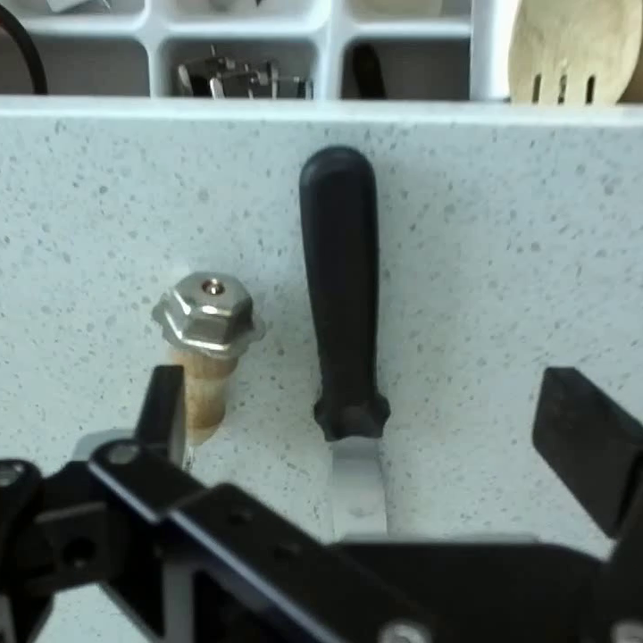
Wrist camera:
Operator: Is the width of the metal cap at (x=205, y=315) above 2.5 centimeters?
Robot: Yes
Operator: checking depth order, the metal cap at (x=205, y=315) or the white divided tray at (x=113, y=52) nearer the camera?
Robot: The metal cap
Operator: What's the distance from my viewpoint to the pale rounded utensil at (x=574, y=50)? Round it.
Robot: 32 centimeters
